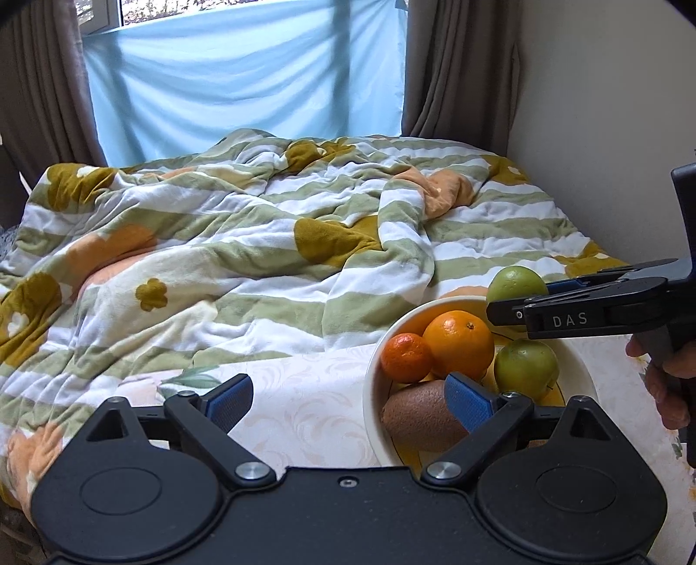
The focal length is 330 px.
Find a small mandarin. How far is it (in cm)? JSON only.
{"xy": [405, 357], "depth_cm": 22.0}
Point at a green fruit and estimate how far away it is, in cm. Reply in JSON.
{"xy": [524, 367], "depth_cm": 21.0}
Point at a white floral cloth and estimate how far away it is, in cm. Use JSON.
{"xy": [305, 404], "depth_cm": 24.4}
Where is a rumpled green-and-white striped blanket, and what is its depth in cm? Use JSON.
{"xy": [239, 244], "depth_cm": 60.0}
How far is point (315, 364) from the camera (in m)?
0.28
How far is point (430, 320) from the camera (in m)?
0.27
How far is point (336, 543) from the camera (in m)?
0.04
